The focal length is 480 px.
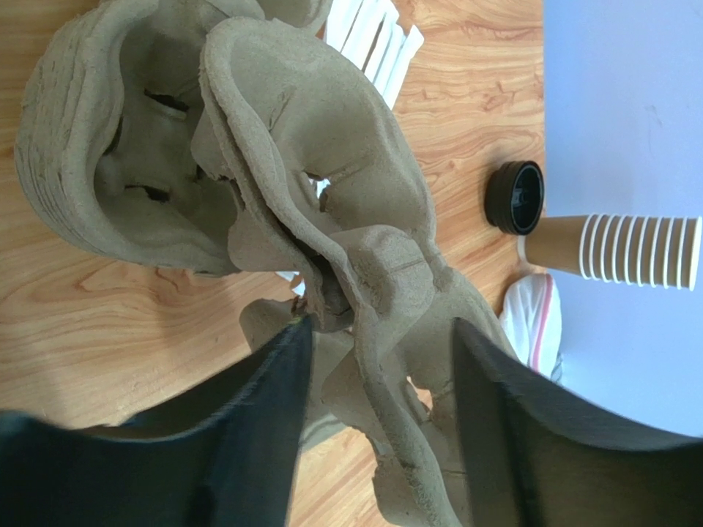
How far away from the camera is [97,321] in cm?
26.1

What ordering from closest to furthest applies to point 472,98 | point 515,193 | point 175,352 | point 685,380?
point 175,352 → point 472,98 → point 515,193 → point 685,380

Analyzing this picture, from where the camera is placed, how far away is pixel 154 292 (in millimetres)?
282

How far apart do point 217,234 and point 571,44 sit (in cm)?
66.7

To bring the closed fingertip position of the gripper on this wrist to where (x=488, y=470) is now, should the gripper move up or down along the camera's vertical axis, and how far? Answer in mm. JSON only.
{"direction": "down", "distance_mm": 20}

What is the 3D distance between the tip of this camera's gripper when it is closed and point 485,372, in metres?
0.06

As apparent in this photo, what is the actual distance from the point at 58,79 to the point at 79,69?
13 mm

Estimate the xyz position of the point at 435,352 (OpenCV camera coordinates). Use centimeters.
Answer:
(2.7, 2.9, 15.1)

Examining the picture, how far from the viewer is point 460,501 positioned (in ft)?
0.50

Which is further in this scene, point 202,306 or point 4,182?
point 202,306

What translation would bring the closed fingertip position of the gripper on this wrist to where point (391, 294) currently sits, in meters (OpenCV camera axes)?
(0.002, -0.011, -0.007)

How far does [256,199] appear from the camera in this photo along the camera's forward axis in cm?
14.3

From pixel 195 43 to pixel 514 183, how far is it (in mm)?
419

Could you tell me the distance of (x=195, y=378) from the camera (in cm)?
30.8

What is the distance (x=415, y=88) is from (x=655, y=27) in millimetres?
409

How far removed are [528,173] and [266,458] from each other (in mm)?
549

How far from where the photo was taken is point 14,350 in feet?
0.77

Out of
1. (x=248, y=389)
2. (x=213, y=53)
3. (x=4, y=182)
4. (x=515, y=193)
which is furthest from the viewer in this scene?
(x=515, y=193)

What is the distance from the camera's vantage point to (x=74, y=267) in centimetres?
25.0

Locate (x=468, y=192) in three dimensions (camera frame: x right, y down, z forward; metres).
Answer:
(0.133, -0.081, 0.535)

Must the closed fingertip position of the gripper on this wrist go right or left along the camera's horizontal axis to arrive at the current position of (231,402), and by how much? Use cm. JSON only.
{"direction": "left", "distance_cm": 3.0}

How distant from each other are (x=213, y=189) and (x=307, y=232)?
11.6 cm

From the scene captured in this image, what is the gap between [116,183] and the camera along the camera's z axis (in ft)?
0.70

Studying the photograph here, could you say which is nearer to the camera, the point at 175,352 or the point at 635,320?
the point at 175,352

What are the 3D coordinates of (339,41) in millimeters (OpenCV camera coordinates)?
(-9, -167, 358)

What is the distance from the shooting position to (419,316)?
15.2cm

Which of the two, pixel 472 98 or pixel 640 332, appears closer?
pixel 472 98
